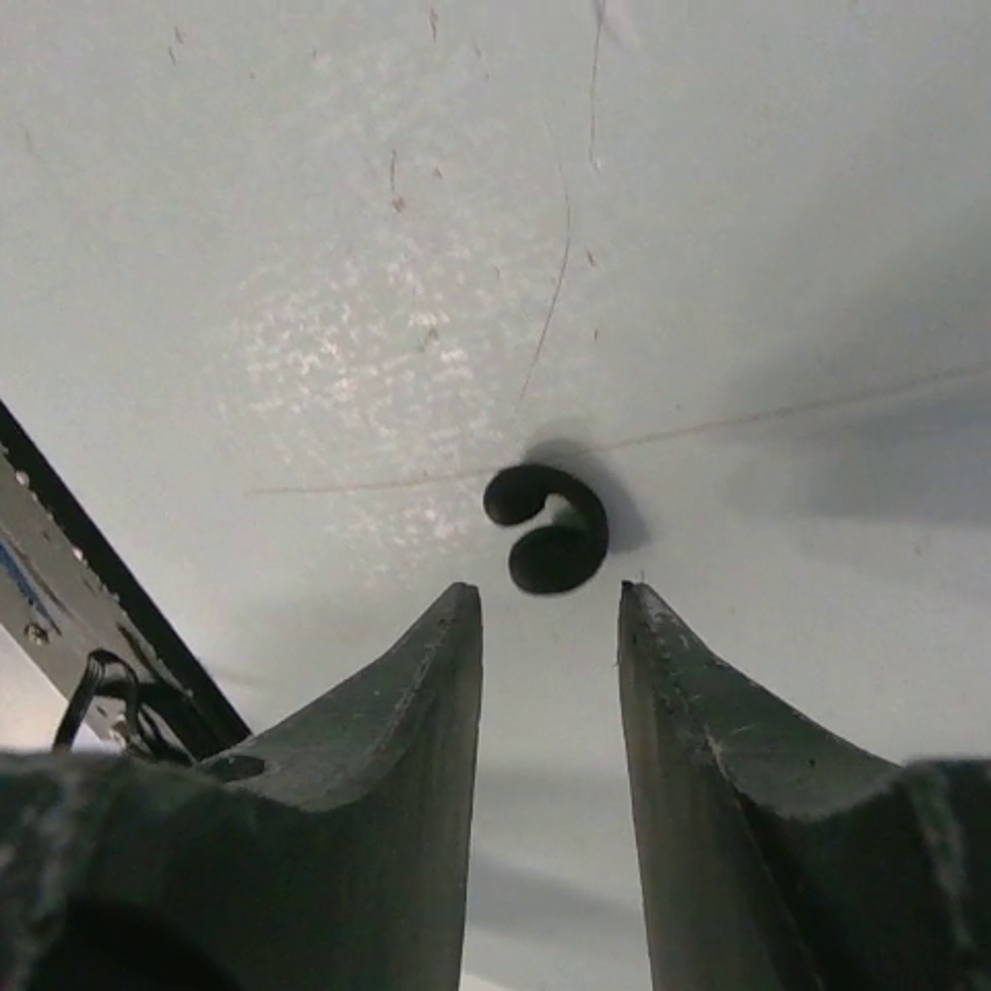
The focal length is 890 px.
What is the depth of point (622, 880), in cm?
26.1
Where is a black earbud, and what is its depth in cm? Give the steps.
Position in the image: (554, 558)
Edge pixels: (527, 464), (576, 587)
Apparent size = √((576 − 527)² + (587 − 464)²) = 132 px
True size ≈ 2.6 cm
Depth = focal length × true size ÷ apparent size = 890 × 2.6 ÷ 132 = 17.5 cm
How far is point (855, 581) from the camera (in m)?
0.15
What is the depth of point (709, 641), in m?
0.18
